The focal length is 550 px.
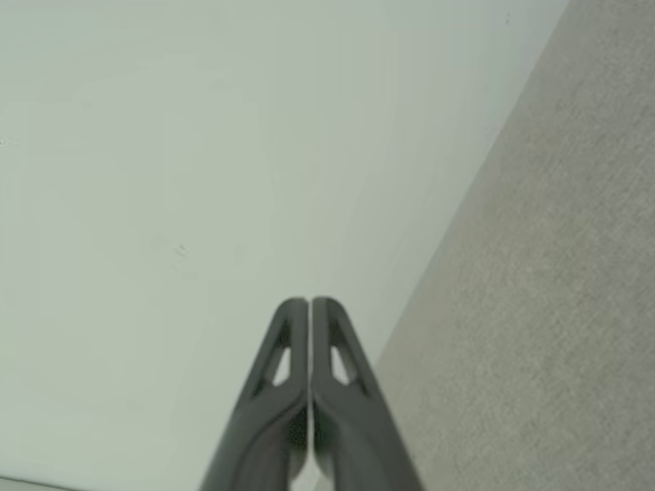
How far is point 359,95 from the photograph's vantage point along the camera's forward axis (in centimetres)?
60.6

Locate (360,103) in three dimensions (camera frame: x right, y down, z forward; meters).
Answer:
(0.036, -0.155, 0.610)

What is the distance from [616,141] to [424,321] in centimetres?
21.7

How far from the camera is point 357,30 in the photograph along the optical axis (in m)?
0.572

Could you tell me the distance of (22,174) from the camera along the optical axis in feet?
2.190

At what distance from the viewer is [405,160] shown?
644mm

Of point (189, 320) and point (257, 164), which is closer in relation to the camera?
point (257, 164)

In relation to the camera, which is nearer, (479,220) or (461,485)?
(461,485)

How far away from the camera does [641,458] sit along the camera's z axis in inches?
7.73

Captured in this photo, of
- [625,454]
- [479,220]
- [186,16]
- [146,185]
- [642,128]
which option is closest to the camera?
[625,454]

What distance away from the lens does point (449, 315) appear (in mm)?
393

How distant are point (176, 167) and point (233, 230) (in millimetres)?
105

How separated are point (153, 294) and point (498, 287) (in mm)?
551

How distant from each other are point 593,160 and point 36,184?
25.10 inches

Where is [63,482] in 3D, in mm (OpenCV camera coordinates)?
(-491, 439, 956)

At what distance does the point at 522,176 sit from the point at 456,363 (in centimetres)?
12.5

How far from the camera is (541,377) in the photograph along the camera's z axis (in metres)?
0.264

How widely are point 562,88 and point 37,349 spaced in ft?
2.654

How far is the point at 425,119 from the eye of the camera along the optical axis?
24.32 inches

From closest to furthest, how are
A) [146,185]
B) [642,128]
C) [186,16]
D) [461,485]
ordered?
[642,128] → [461,485] → [186,16] → [146,185]

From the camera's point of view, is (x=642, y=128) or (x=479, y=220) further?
(x=479, y=220)

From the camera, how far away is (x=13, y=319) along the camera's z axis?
791 millimetres

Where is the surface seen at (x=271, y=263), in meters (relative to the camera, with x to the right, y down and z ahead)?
(-0.075, 0.024, 0.724)
